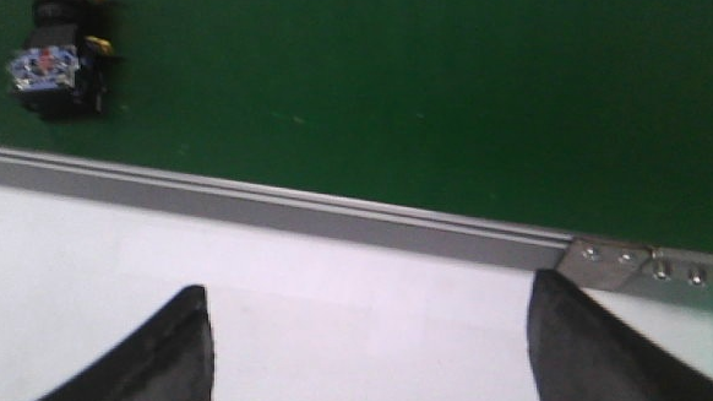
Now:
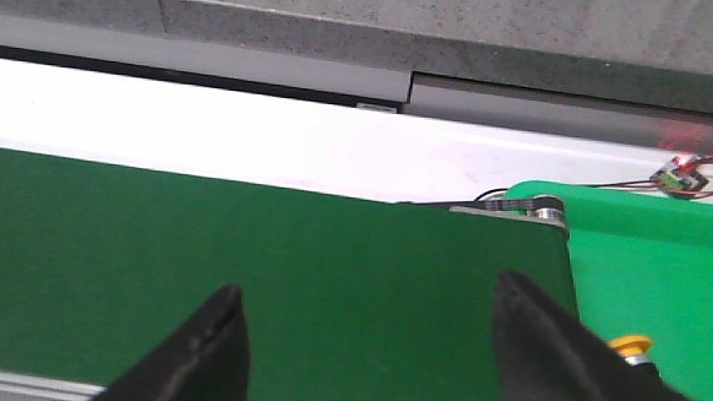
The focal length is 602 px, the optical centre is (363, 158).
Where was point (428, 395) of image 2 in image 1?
[627, 198]
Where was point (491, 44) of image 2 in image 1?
out of view
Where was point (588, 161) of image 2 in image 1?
out of view
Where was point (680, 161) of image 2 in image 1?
out of view
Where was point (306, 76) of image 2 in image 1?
out of view
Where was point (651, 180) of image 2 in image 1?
out of view
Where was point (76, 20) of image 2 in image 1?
out of view
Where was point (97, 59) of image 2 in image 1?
out of view
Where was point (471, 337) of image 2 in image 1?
[680, 133]
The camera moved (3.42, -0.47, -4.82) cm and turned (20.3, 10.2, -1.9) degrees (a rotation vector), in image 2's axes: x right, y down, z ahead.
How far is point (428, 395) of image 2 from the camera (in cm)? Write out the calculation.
Same point in image 1: (627, 198)
Lens distortion: small
Without the rotation = (627, 198) rotated by (-20.3, -10.2, 1.9) degrees = (519, 425)
Shift in x = 519 - 428 = 91 px
Pixels from centre = 519 - 363 = 156 px
Depth = (focal length * move right - pixels from centre * move ahead) / shift = (602 * 3.42 - 156 * (-4.82)) / 91 = (2058.84 - (-751.92)) / 91 = 2810.76 / 91 = 30.9 cm
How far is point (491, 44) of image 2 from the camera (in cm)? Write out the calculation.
Same point in image 1: out of view, so can't triangulate
Depth: about 50.8 cm
